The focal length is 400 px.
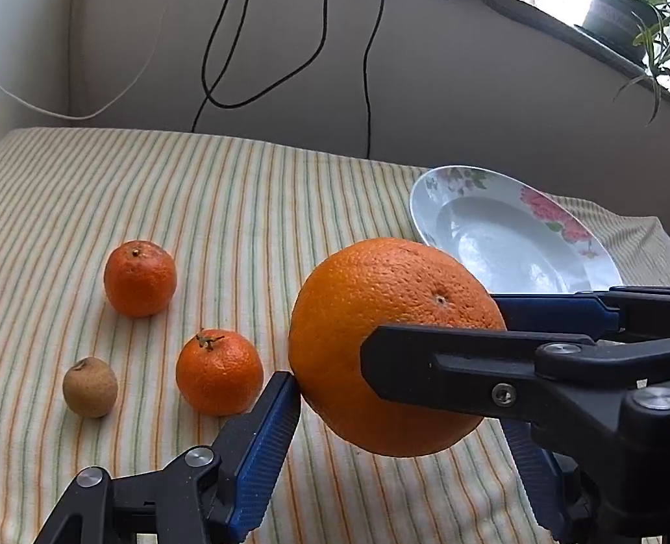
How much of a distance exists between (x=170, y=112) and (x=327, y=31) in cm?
20.5

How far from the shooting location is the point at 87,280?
0.19m

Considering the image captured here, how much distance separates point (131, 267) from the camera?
173mm

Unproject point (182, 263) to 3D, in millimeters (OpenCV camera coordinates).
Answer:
(-89, -5, 220)

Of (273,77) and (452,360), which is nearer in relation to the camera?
(452,360)

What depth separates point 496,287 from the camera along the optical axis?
0.848 ft

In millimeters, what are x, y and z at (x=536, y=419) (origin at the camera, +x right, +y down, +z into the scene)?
(36, 27, 62)

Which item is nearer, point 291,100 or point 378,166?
point 378,166

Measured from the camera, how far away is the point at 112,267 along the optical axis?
172 mm

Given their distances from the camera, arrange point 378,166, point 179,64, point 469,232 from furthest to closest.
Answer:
point 179,64 → point 378,166 → point 469,232

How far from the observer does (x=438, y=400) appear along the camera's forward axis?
82 mm

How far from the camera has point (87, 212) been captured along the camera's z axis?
0.23m

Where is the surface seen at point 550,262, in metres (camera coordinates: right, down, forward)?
(0.173, -0.008, 0.291)

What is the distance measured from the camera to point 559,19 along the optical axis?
1.242 feet

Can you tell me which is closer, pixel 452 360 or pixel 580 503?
pixel 580 503

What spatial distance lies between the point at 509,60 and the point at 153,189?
43.1 cm

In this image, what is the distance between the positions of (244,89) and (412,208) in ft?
0.92

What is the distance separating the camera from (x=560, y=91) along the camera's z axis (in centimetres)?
44.8

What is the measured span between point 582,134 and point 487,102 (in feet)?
0.59

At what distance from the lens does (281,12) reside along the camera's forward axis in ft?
1.18

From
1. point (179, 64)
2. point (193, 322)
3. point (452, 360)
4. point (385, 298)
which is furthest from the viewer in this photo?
point (179, 64)

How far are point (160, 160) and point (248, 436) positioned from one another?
259 mm

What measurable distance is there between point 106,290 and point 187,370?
6.7 centimetres
